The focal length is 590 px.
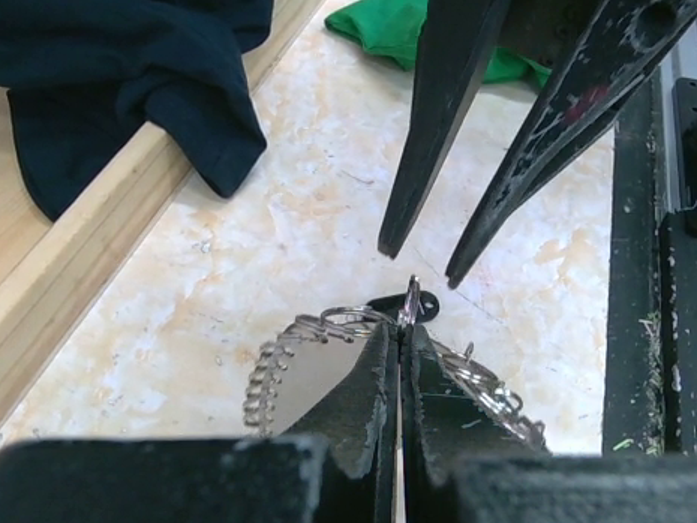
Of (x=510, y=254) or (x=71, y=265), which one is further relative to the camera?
(x=510, y=254)

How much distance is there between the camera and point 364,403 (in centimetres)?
9.5

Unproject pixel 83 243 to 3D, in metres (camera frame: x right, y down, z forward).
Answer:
(-0.147, -0.010, 0.338)

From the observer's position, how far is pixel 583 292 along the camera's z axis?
37.2 cm

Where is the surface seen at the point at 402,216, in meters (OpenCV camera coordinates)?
(0.014, -0.012, 0.151)

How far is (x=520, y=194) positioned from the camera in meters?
0.14

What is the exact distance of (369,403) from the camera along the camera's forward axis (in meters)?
0.10

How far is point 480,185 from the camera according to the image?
0.43 metres

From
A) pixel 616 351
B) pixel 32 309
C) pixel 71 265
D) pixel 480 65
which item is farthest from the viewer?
pixel 616 351

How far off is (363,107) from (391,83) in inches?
1.72

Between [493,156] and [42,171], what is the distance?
32.3 cm

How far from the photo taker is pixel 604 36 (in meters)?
0.12

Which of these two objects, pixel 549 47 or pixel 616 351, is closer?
pixel 549 47

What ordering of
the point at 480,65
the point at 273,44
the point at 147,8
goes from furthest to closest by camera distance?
the point at 273,44 > the point at 147,8 > the point at 480,65

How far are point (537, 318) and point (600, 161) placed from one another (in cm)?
17.0

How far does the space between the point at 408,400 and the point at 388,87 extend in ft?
1.46

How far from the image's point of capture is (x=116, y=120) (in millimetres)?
409

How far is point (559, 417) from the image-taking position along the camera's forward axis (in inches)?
12.57

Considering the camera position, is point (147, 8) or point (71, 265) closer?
point (71, 265)

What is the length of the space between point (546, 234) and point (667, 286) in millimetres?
89

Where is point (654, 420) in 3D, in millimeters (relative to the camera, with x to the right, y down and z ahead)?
(181, 94, 331)

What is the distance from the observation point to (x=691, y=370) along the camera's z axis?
33.5cm
